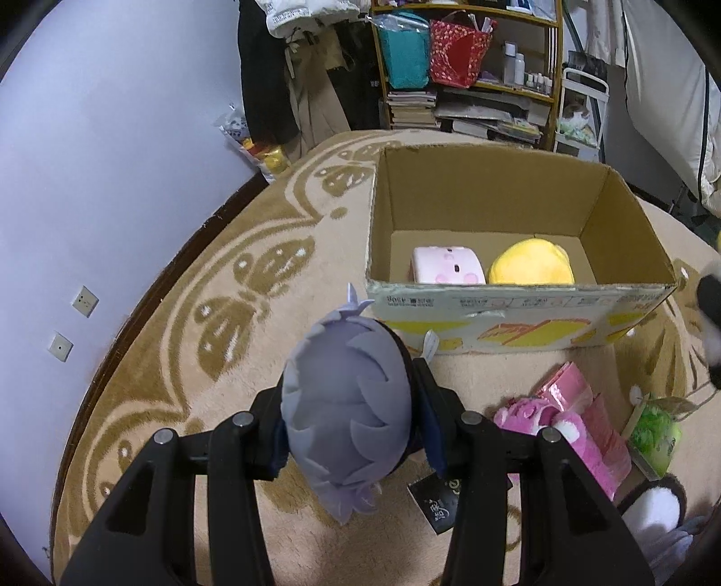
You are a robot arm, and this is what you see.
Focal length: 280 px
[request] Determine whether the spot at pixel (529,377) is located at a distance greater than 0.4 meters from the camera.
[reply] No.
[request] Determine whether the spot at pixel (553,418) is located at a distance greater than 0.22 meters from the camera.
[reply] No.
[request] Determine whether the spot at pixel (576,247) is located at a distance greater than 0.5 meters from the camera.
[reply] No.
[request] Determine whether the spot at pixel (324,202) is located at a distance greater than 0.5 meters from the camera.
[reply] No.
